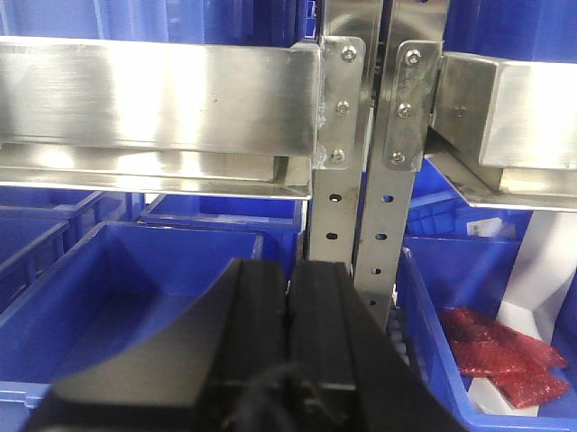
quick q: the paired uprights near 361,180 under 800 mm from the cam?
Yes
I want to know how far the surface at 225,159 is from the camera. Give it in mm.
322 mm
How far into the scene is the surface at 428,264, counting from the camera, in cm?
100.2 cm
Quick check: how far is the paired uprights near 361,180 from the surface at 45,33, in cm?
31.5 cm
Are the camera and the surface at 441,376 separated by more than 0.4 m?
Yes
